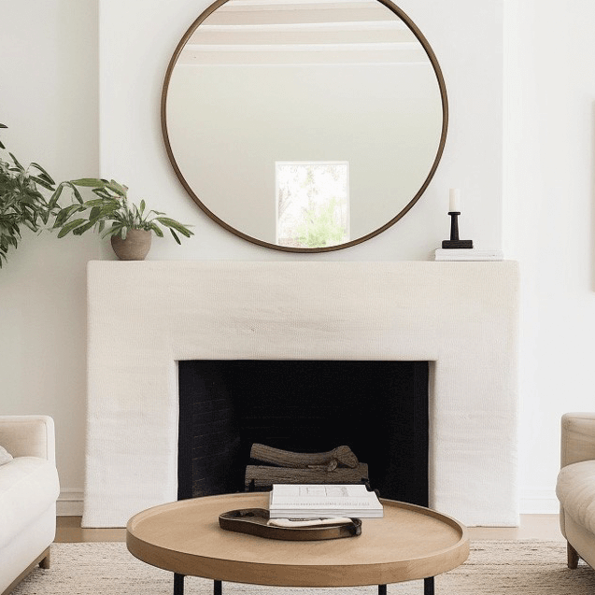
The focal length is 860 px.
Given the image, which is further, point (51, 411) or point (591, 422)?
point (51, 411)

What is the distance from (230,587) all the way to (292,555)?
953 mm

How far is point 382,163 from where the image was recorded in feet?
12.9

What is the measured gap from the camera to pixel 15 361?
4054 mm

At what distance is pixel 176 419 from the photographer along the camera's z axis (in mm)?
3794

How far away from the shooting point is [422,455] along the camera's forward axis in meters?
3.85

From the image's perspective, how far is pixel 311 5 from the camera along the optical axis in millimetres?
3935

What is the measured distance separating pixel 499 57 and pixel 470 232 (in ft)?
2.63

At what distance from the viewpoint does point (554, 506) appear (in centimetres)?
404

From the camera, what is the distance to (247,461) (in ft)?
13.5

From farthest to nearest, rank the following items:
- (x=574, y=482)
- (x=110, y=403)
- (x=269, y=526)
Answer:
(x=110, y=403) > (x=574, y=482) > (x=269, y=526)

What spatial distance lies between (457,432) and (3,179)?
227 centimetres

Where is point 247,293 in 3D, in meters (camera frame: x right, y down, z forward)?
(-0.22, -0.02, 3.78)

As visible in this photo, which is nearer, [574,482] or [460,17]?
[574,482]

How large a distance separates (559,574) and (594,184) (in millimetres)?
1939

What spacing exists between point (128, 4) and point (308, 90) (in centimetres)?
90

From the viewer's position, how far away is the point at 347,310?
377cm

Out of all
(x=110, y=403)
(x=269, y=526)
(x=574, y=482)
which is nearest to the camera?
(x=269, y=526)

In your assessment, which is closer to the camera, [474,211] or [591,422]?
[591,422]

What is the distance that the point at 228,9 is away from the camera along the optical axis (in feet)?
12.9

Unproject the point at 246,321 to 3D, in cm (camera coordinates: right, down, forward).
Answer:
(-23, 11, 378)

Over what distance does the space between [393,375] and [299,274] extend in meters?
0.69

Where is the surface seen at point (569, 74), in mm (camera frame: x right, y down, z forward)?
(1285, -1054, 4108)
